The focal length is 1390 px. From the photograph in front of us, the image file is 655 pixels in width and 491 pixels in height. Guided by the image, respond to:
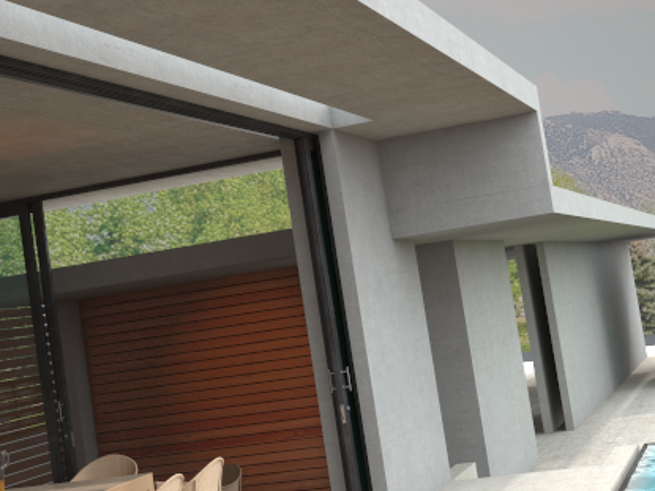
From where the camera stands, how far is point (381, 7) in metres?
7.24

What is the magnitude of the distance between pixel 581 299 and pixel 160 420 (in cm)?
1112

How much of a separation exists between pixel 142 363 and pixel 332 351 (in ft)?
19.8

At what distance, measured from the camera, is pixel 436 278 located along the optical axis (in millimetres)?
15543

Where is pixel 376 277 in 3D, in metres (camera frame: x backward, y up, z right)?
(-12.13, -0.27, 0.42)

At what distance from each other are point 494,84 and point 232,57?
10.5 ft

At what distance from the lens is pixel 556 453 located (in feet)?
63.4

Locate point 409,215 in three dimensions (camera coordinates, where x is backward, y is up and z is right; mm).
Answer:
(-12811, 280, 749)

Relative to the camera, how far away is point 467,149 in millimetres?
12656

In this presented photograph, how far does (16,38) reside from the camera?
6519 mm

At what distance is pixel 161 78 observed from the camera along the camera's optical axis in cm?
816

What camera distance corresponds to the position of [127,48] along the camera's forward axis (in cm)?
774

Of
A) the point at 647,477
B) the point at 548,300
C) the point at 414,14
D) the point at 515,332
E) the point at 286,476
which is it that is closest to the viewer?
the point at 414,14

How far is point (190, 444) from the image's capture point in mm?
16737

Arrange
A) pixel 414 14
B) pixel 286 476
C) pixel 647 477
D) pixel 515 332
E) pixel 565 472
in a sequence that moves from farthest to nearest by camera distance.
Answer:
pixel 515 332 → pixel 286 476 → pixel 565 472 → pixel 647 477 → pixel 414 14

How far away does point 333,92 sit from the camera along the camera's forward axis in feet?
31.5

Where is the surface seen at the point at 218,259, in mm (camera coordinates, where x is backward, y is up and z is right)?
(-13356, -132, -1046)

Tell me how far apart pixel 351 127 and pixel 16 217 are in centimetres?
364

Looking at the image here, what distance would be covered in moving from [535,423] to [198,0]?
1864 centimetres

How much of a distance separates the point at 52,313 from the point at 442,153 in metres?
3.97

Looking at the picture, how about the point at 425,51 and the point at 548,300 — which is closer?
the point at 425,51

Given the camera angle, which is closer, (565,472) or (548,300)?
(565,472)
